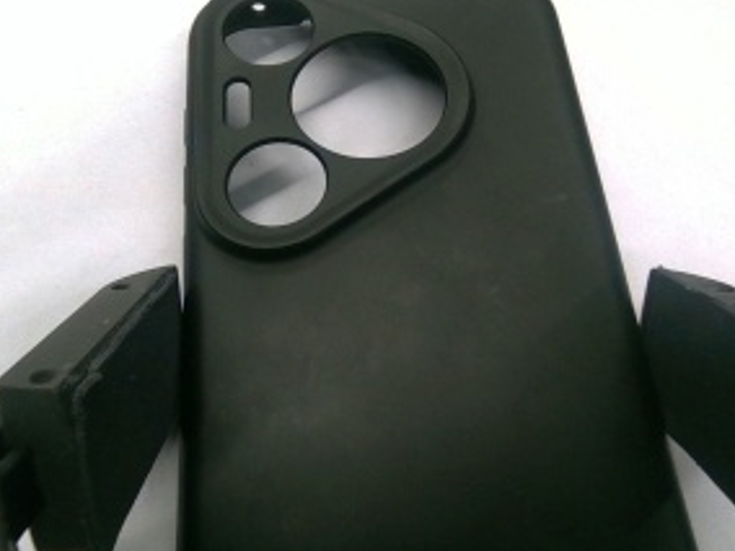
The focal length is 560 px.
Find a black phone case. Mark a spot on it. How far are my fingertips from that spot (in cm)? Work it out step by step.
Where the fingertips would meet: pixel (402, 302), depth ≈ 11.2 cm
Black phone case: pixel (425, 451), depth ≈ 8.1 cm
Ahead = object depth - fingertip depth = 8.1 - 11.2 = -3.1 cm
Right of the fingertips ≈ 0.1 cm
Down from the fingertips ≈ 2.1 cm
Straight-line distance = √(ahead² + right² + down²) = √((-3.1)² + 0.1² + 2.1²) = 3.7 cm
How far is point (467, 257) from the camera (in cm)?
8.9
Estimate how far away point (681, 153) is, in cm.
11.7
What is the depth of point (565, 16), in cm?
13.0
